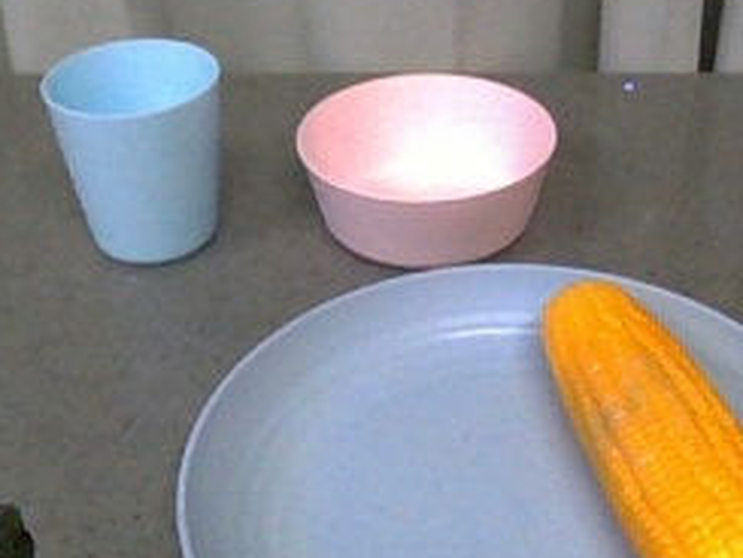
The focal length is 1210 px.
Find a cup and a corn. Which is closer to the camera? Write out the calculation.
Cup: pixel (156, 210), depth ≈ 53.1 cm
Corn: pixel (726, 544), depth ≈ 34.5 cm
Compare the depths: 34.5 < 53.1
Closer to the camera: corn
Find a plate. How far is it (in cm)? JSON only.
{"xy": [404, 544], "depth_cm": 40.0}
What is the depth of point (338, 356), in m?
0.464
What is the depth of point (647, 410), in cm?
39.2
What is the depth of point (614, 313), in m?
0.440
